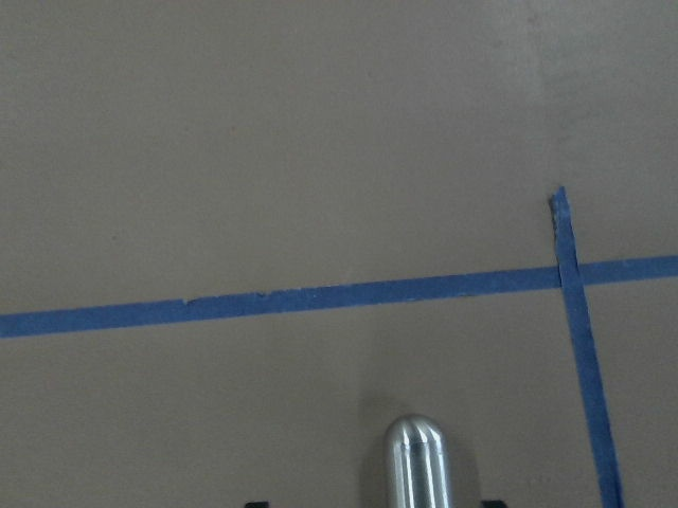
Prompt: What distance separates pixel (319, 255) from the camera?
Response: around 21.3 centimetres

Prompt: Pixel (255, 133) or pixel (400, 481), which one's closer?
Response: pixel (400, 481)

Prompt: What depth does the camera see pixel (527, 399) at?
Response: around 20.5 centimetres

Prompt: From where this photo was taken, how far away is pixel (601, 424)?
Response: around 20.5 centimetres

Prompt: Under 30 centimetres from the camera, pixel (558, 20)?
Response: yes

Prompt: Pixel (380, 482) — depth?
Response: around 19.7 centimetres

